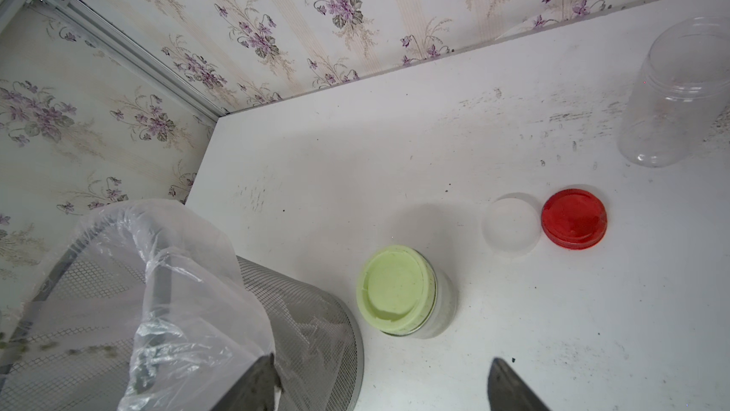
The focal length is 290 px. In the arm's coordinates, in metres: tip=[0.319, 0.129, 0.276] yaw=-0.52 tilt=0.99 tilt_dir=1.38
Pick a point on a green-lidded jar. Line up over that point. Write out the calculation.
Green-lidded jar: at (405, 296)
Spot straight below the gripper: (490, 365)
Offset right in the picture ≈ -0.056 m
Offset up in the picture ≈ 0.056 m
Picture right, in the arm's axes = (cos(yaw), sin(yaw)) = (cos(-0.52), sin(-0.52)) = (0.868, -0.497)
Picture up, in the arm's axes = (-sin(yaw), cos(yaw)) = (0.497, 0.868)
Move = offset right · picture right + offset up · picture up = -0.056 · (0.868, -0.497) + 0.056 · (0.497, 0.868) = (-0.021, 0.076) m
New position = tip + move = (0.319, 0.129) + (-0.021, 0.076) = (0.298, 0.205) m
Distance to move = √((-0.021)² + 0.076²) = 0.079 m
Lined up to begin with (within 0.02 m)? 0.079 ≥ 0.02, so no
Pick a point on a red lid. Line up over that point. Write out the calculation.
Red lid: at (572, 217)
Spot straight below the gripper: (490, 365)
Offset right in the picture ≈ 0.110 m
Offset up in the picture ≈ 0.139 m
Picture right, in the arm's axes = (cos(yaw), sin(yaw)) = (cos(-0.52), sin(-0.52)) = (0.868, -0.497)
Picture up, in the arm's axes = (-sin(yaw), cos(yaw)) = (0.497, 0.868)
Move = offset right · picture right + offset up · picture up = 0.110 · (0.868, -0.497) + 0.139 · (0.497, 0.868) = (0.165, 0.066) m
New position = tip + move = (0.319, 0.129) + (0.165, 0.066) = (0.484, 0.195) m
Distance to move = √(0.165² + 0.066²) = 0.178 m
Lined up to begin with (within 0.02 m)? 0.178 ≥ 0.02, so no
